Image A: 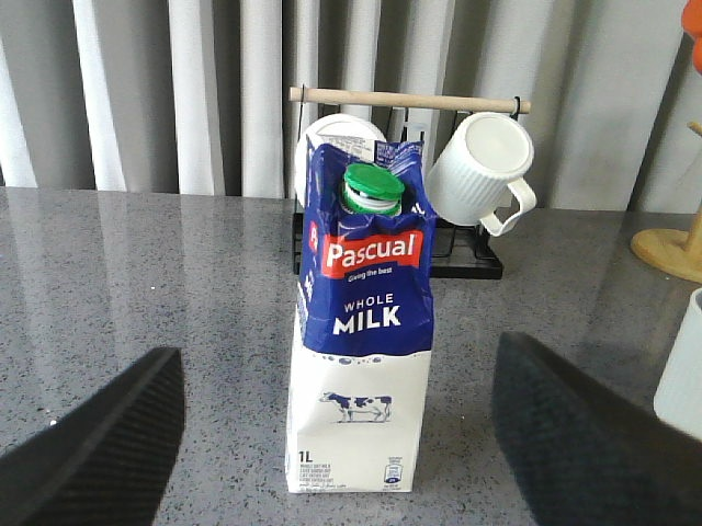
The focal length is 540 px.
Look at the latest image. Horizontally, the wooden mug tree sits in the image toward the right.
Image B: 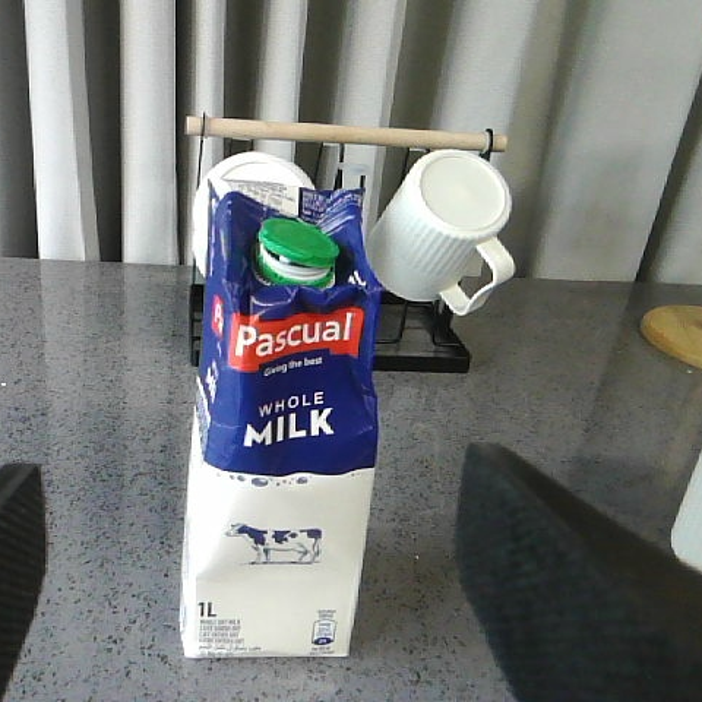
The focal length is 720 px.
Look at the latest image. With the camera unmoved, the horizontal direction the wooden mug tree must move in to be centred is left.
